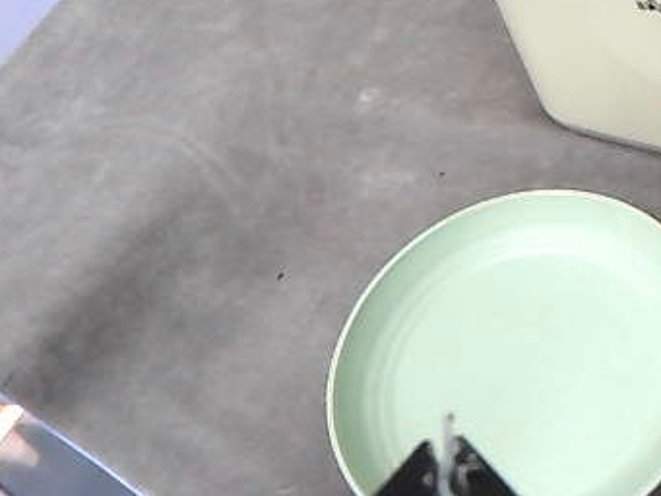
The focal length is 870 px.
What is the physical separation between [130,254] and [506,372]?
322mm

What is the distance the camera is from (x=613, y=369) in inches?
15.97

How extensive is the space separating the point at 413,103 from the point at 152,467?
287 millimetres

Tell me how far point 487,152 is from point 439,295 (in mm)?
110

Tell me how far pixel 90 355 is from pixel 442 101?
290 mm

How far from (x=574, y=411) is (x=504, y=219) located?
0.388 ft

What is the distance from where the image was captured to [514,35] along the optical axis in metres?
0.453

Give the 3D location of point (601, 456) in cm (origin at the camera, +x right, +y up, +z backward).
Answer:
(12.4, -9.6, -38.5)

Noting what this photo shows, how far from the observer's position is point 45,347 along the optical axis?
2.084 feet

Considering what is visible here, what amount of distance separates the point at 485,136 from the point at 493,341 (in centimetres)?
15.4

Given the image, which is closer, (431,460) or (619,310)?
(431,460)

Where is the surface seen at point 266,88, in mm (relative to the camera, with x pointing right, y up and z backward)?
(-48, 122, -688)

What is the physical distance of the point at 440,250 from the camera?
18.96 inches

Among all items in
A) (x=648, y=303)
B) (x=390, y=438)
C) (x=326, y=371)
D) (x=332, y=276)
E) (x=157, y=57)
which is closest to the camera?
(x=648, y=303)

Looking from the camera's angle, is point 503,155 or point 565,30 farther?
point 503,155

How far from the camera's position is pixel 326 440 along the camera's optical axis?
1.550 feet

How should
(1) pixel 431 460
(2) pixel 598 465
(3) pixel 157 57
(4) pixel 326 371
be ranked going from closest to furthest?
(1) pixel 431 460 → (2) pixel 598 465 → (4) pixel 326 371 → (3) pixel 157 57

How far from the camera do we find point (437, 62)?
608mm

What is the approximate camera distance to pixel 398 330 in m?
0.475

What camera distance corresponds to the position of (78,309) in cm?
64.2

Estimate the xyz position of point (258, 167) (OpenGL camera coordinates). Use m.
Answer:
(-0.050, 0.057, -0.637)

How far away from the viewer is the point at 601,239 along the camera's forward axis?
0.443 metres

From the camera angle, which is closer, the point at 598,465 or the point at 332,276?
the point at 598,465
